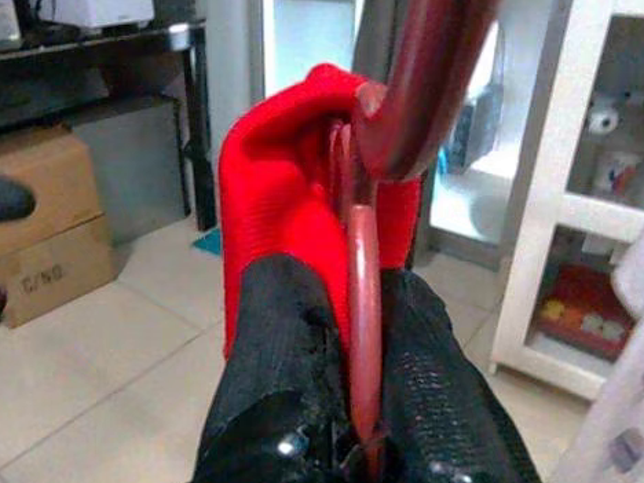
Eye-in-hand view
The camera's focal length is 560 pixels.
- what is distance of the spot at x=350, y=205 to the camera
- 9.5 centimetres, roughly.
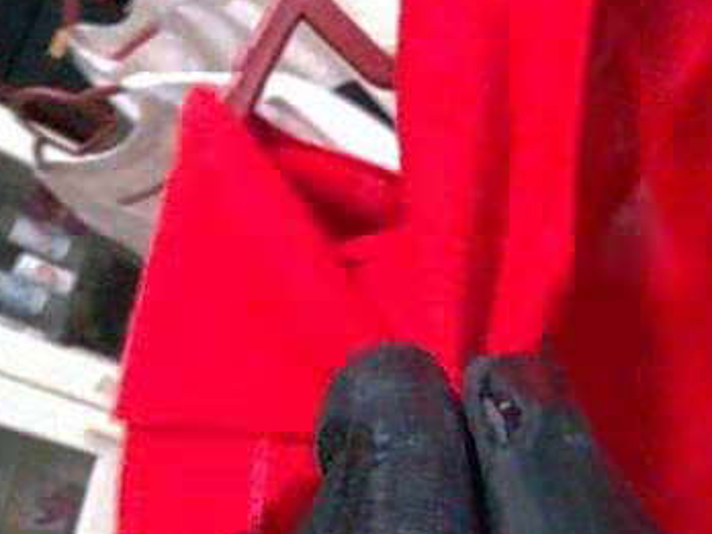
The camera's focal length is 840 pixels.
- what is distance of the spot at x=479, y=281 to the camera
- 11.2 centimetres, roughly.
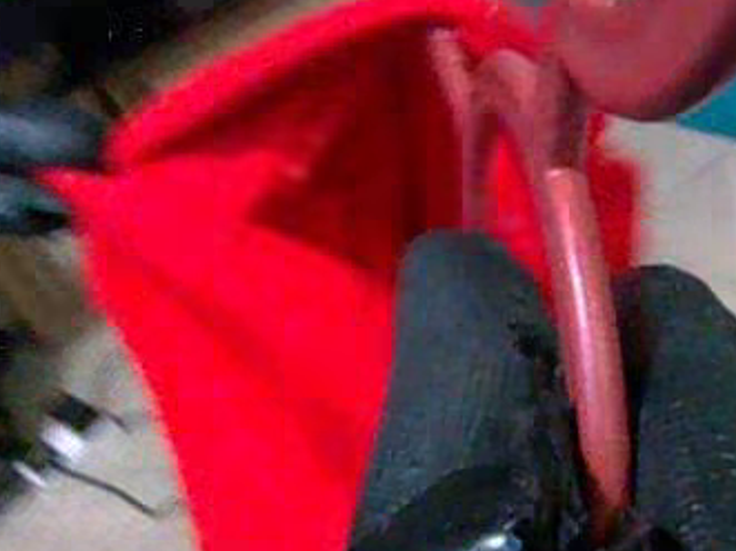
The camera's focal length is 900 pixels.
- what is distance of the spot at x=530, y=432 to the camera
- 6.3 centimetres, roughly.
